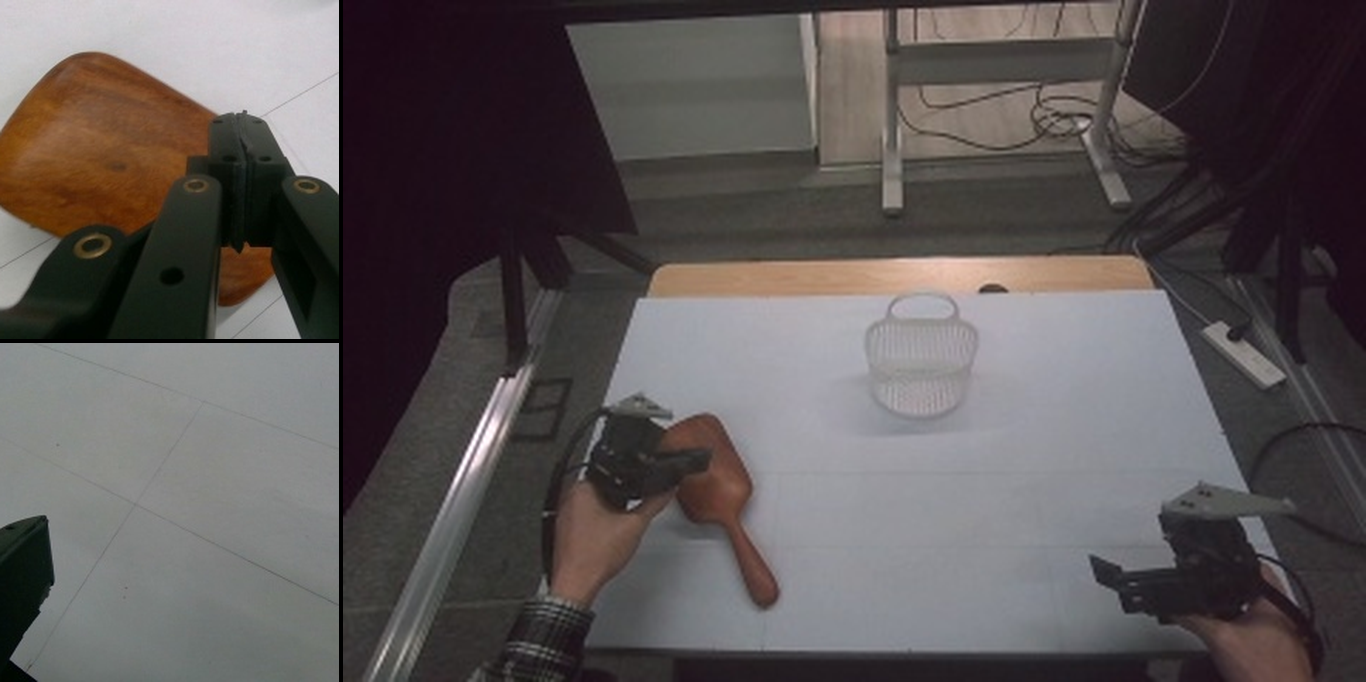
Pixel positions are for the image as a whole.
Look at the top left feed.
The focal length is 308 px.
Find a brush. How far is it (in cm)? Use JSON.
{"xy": [105, 158], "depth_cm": 12.2}
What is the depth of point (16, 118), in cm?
12.0
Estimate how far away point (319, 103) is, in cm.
21.1
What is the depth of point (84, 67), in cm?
13.0
